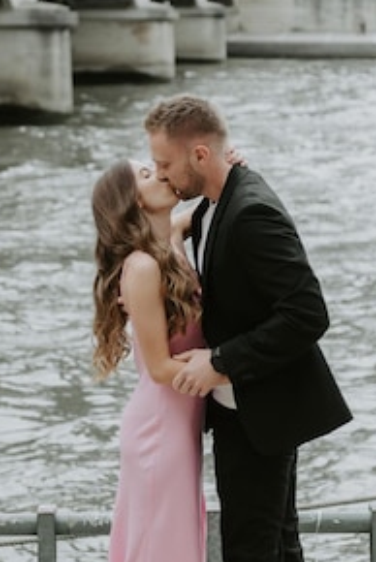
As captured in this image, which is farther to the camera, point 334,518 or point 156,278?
point 334,518

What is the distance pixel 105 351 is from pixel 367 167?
16722 mm

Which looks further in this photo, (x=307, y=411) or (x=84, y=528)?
(x=84, y=528)

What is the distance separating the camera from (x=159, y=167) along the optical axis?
400 cm

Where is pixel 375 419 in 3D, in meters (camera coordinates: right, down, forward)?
(0.98, 0.72, 8.84)

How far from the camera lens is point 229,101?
31.2 m

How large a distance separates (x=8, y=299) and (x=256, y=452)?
8.07 metres

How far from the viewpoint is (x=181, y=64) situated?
46.7 metres

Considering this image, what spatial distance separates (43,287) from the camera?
12488 millimetres

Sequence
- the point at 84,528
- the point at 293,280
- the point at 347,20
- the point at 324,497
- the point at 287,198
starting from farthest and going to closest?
1. the point at 347,20
2. the point at 287,198
3. the point at 324,497
4. the point at 84,528
5. the point at 293,280

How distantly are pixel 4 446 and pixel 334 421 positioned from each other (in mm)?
4382

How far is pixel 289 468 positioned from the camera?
413 cm

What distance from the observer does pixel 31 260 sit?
44.8 feet

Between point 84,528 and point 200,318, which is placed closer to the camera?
point 200,318

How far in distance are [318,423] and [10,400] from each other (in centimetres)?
528

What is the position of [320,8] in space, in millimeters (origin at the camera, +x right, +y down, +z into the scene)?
(4944, -10107, 61414)

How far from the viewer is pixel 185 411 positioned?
162 inches

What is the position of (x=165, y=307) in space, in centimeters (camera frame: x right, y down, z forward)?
(-5, 6, 405)

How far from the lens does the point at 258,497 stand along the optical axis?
4.07 m

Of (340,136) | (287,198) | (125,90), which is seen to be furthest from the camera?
(125,90)

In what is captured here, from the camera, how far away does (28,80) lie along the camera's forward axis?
26805 mm

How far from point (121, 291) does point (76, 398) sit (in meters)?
5.19

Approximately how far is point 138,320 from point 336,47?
1741 inches
